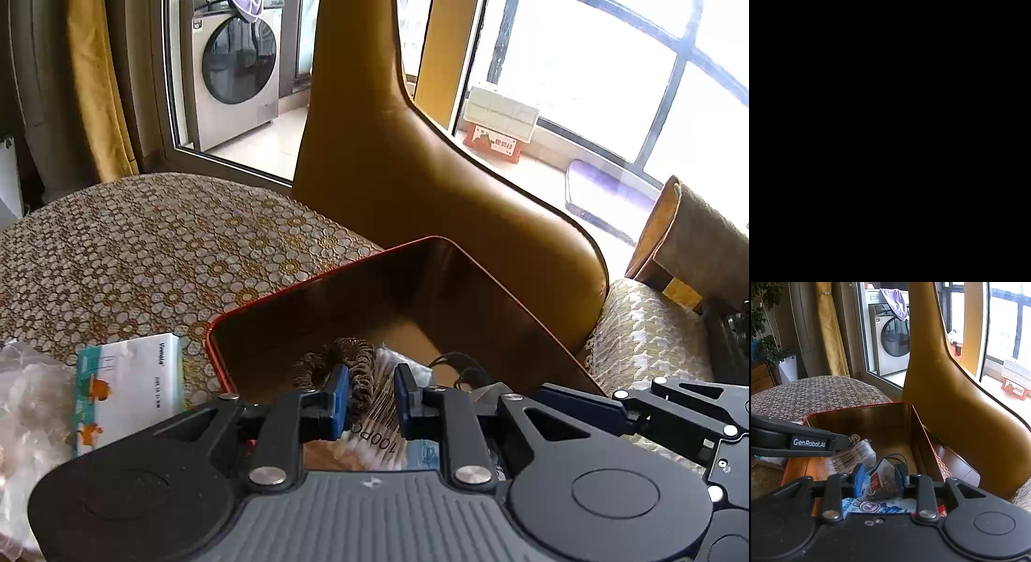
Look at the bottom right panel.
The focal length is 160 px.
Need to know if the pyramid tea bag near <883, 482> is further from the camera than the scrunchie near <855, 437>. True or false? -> false
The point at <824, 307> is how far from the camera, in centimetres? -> ~111.9cm
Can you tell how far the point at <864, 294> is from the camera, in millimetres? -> ~1154mm
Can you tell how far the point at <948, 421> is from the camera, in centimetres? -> ~54.3cm
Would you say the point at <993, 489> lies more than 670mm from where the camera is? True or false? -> false
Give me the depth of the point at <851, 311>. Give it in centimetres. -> ~120.9cm
